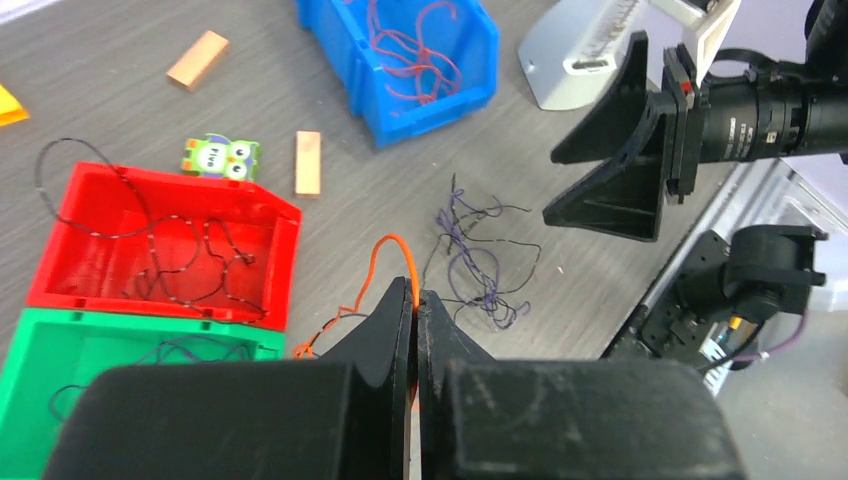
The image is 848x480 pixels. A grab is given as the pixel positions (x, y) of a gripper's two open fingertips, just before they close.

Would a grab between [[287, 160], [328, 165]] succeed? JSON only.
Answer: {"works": true}

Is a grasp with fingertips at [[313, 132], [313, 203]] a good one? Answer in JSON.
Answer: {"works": true}

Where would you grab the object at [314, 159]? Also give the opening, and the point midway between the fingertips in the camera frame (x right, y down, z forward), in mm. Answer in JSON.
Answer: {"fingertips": [[286, 166], [328, 167]], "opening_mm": 45, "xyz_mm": [-128, -81, 475]}

